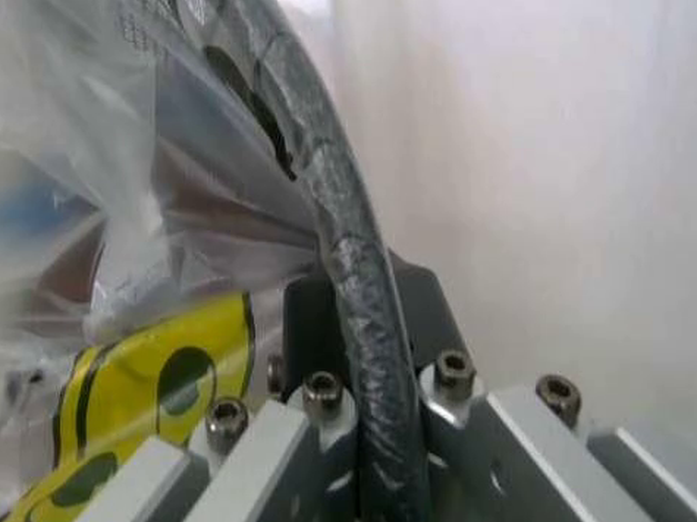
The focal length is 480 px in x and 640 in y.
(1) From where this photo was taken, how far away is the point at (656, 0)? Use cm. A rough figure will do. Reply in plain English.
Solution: Maybe 36 centimetres.
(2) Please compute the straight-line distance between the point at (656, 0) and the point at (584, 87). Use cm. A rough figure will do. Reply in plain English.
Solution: It's about 6 centimetres.
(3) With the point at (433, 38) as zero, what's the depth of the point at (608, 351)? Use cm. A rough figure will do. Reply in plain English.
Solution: Roughly 7 centimetres farther from the camera.
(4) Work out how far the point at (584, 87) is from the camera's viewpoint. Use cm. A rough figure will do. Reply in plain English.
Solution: Roughly 37 centimetres.
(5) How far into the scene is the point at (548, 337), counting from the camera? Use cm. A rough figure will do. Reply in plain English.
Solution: About 43 centimetres from the camera.
